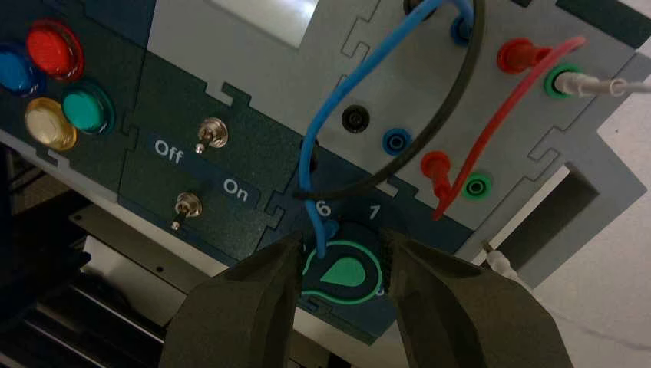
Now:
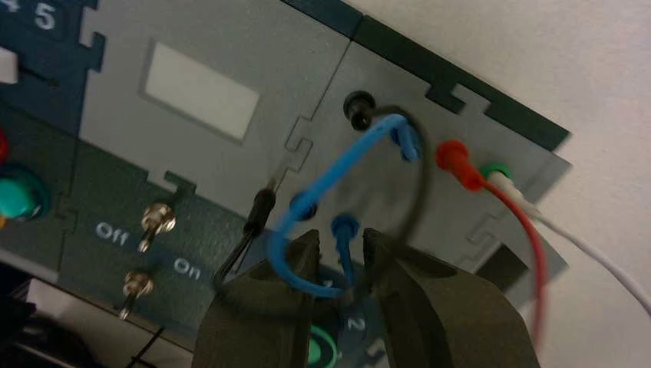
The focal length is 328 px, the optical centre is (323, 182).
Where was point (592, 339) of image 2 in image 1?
out of view
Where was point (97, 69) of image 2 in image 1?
out of view
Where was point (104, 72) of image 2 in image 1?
out of view
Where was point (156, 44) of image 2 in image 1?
out of view
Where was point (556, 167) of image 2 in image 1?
[637, 67]
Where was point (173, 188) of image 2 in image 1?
[228, 101]
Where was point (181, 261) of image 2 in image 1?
[230, 182]
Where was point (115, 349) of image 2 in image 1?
[156, 310]
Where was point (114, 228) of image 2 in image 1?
[171, 146]
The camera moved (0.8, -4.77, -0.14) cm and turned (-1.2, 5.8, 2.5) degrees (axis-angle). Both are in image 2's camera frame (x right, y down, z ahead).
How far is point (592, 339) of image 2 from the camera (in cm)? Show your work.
Same point in image 1: out of view, so can't triangulate
Estimated depth ≈ 18.3 cm
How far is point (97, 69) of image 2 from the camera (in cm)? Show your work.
Same point in image 1: out of view, so can't triangulate
Estimated depth ≈ 14.6 cm
